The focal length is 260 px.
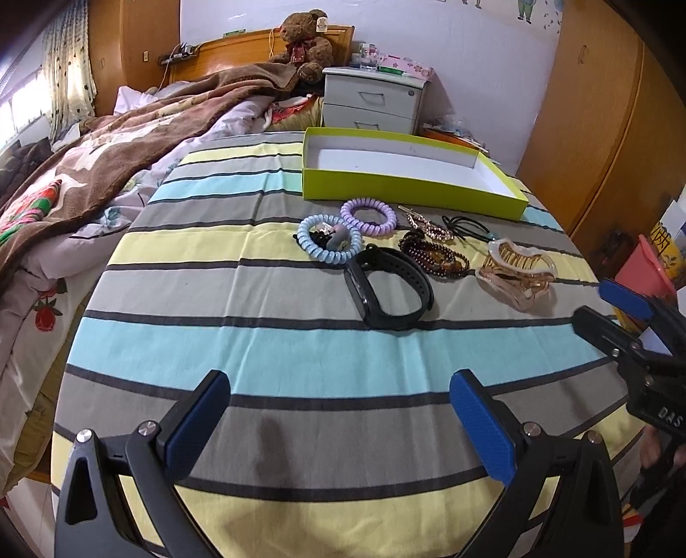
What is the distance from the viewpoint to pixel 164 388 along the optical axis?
12.9cm

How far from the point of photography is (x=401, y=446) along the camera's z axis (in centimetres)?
12.4

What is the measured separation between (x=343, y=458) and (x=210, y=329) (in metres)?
0.113

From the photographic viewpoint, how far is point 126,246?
197 millimetres

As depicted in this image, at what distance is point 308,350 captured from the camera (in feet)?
0.513

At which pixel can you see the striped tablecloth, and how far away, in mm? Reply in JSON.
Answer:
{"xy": [257, 344], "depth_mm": 155}

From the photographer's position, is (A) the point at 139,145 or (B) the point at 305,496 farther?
(A) the point at 139,145

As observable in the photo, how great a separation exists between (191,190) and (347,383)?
273 mm

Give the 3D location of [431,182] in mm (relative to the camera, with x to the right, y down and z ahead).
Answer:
(92, -113, 235)

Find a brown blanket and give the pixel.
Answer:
(107,159)

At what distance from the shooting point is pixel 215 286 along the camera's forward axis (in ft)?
0.586

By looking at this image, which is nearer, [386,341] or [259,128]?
[386,341]

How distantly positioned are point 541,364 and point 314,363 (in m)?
0.175

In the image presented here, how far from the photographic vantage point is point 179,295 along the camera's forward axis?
170 mm

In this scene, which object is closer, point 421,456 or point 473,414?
point 473,414

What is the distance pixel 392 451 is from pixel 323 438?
0.123ft

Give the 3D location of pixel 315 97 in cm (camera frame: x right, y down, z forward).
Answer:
(-10.2, -86.1, 91.0)

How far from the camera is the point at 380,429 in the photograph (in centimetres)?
13.0

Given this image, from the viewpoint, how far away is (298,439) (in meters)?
0.123

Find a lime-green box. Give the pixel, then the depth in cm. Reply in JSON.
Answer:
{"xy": [407, 189], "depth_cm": 24.4}

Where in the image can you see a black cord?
(464, 225)

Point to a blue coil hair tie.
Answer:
[329, 241]

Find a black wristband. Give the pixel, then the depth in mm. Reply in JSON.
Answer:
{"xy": [387, 289], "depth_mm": 190}
